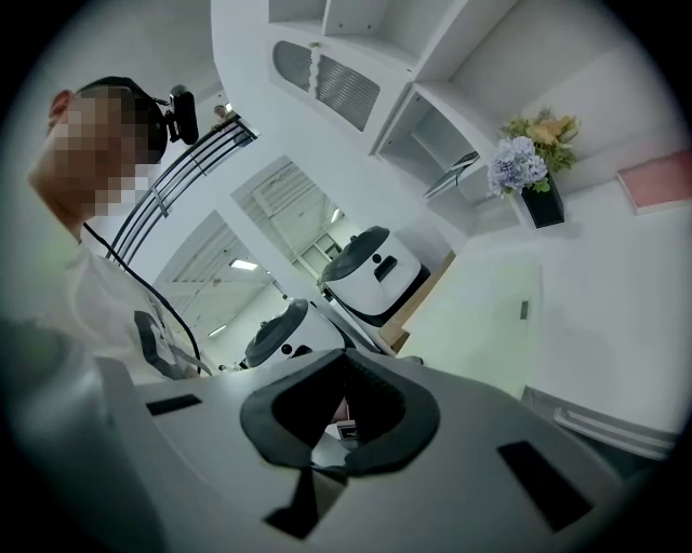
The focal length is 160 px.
Operator: Tell me the distance from the viewpoint to pixel (283, 356). Give it in m.
Robot: 0.731
Operator: which of pixel (473, 350) and pixel (230, 257) does the camera see from farther away
Robot: pixel (230, 257)
Operator: Distance, pixel (283, 193) to pixel (340, 163) (m)?
Robot: 1.905
Operator: Estimate how far from the lens pixel (297, 180) is. Give it in m.
Robot: 2.528
